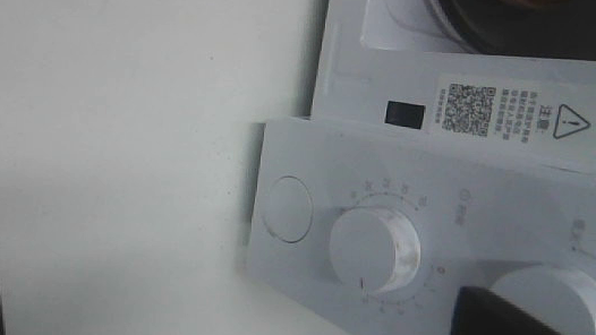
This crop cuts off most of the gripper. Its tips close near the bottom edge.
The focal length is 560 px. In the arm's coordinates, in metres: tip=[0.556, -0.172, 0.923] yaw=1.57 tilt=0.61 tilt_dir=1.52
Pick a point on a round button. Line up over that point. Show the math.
Round button: pixel (287, 209)
Going straight down, the gripper lands at: (9, 128)
Gap right in the picture ≈ 0.125 m
Gap up in the picture ≈ -0.057 m
Picture right, in the arm's axes = (cos(yaw), sin(yaw)) = (cos(1.57), sin(1.57)) = (0.001, 1.000)
Picture up, in the arm's axes = (-sin(yaw), cos(yaw)) = (-1.000, 0.001)
Move = gap right × picture right + gap up × picture up = 0.125 × (0.001, 1.000) + (-0.057) × (-1.000, 0.001) = (0.057, 0.125) m
Goal = tip + move = (0.556, -0.172) + (0.057, 0.125) = (0.613, -0.047) m
Distance to move = √(0.057² + 0.125²) = 0.137 m
Lined up before moving (within 0.02 m)? 0.137 ≥ 0.02, so no
